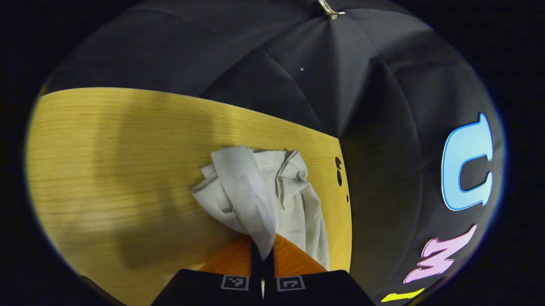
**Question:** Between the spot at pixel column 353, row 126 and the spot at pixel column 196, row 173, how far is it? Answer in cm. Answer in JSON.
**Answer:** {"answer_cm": 62.7}

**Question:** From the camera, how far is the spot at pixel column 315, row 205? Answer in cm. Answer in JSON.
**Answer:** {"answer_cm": 18.5}

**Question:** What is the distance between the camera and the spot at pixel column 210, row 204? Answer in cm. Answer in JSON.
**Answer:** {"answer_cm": 11.1}

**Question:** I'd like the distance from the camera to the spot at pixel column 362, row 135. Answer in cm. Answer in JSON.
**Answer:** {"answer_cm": 55.6}

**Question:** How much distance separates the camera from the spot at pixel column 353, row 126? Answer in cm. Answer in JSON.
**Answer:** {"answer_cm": 58.5}

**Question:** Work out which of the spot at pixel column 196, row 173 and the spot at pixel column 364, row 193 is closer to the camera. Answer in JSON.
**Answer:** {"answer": "spot at pixel column 196, row 173"}

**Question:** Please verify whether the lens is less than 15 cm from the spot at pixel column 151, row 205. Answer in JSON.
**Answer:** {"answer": true}

